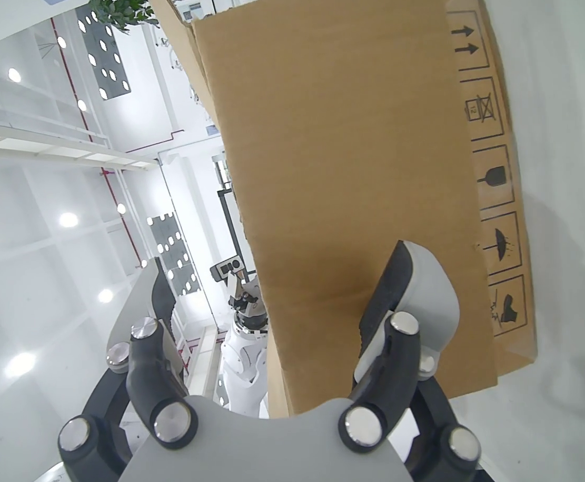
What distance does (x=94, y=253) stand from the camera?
17.777ft

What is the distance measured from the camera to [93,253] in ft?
17.686

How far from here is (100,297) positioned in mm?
5244

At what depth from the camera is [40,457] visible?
3175mm

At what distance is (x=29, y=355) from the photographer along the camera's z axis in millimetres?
3562

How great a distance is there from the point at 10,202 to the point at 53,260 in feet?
4.164

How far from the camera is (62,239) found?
4.727 m

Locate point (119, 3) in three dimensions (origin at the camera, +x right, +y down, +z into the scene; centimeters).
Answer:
(-174.3, -241.9, 225.0)

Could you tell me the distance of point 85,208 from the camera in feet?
17.985

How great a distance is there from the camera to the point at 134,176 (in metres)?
6.882

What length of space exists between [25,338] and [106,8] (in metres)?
4.791

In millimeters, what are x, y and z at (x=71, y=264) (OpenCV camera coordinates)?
(-4501, 537, 4789)

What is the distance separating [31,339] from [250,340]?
17.727 ft

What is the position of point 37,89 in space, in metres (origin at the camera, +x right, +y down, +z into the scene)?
(-5.332, -3.174, 4.545)

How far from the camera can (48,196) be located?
4.638m

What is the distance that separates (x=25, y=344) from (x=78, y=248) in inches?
82.77
